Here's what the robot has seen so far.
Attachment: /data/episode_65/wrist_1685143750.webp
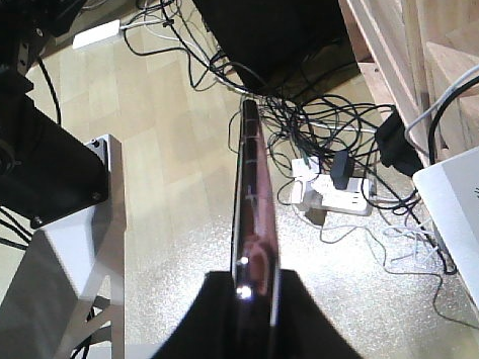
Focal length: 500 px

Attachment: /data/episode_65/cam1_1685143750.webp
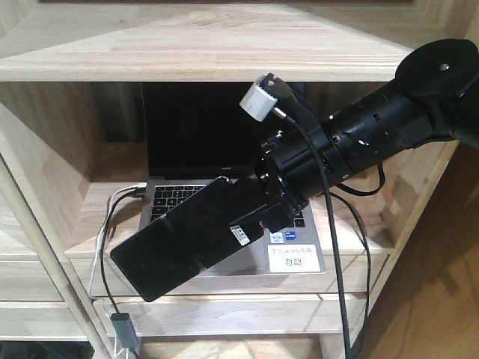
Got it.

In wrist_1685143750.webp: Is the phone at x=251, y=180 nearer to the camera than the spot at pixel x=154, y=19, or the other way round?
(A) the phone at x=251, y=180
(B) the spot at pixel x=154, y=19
A
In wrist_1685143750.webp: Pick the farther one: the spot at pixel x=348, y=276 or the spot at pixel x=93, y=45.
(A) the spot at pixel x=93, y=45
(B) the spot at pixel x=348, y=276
A
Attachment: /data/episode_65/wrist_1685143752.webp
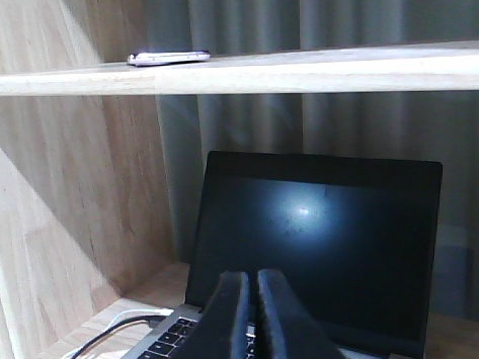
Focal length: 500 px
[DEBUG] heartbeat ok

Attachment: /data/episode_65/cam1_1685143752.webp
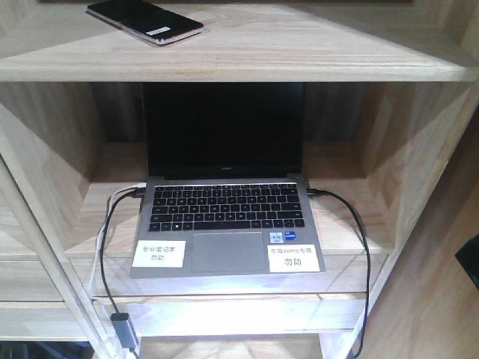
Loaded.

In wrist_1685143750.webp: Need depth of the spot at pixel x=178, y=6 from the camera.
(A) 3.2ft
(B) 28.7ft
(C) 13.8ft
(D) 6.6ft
D
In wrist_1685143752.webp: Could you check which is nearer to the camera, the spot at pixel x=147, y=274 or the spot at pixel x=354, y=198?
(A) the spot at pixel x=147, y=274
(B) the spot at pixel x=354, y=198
B
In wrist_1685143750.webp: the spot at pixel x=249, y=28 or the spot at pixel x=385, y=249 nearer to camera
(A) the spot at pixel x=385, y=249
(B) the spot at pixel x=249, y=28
A
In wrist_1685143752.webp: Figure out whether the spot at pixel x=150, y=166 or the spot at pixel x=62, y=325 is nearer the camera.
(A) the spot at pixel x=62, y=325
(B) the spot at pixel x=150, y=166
A
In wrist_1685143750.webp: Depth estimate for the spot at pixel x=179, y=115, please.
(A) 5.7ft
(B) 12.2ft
A
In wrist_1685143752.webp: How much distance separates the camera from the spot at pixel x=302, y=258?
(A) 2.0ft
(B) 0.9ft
A
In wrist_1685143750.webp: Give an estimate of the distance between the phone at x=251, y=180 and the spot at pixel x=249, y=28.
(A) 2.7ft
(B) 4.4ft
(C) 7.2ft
B
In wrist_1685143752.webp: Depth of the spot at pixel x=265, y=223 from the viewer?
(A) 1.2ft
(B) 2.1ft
B
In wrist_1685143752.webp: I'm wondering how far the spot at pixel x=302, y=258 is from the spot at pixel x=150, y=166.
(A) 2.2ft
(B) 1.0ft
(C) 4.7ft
B
